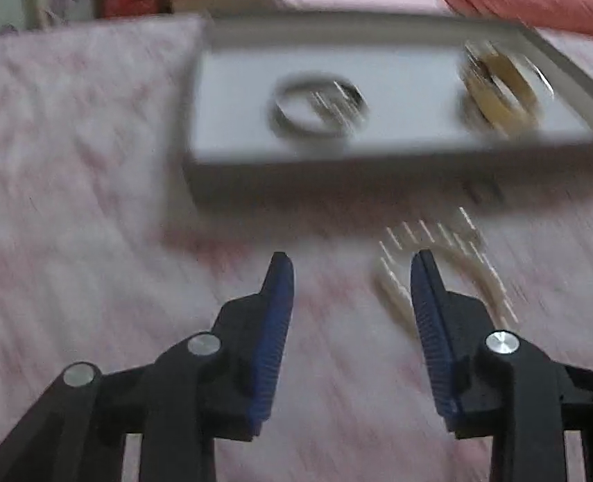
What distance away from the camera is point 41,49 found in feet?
1.149

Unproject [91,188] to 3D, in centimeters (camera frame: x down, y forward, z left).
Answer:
(-2.5, 23.0, 12.1)

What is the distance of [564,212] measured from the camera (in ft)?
0.747

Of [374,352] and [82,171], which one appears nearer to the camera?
[374,352]

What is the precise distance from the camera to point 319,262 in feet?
0.673

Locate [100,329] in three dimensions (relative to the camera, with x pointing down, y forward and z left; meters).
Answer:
(0.043, 0.176, 0.088)

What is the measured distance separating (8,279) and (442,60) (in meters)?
0.375

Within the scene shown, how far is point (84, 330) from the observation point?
0.573 ft

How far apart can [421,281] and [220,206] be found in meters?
0.141

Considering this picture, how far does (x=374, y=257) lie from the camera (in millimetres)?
208

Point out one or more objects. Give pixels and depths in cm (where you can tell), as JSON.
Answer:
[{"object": "silver bangle", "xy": [316, 111]}, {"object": "grey tray", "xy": [401, 173], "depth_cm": 22.4}]

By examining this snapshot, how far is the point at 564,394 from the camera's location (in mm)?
67

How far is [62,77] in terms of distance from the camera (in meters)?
0.314

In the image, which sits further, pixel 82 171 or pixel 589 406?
pixel 82 171

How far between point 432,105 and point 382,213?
0.125m

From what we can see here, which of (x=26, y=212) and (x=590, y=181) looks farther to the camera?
(x=590, y=181)

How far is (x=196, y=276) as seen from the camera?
7.79 inches

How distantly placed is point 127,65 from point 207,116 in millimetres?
119
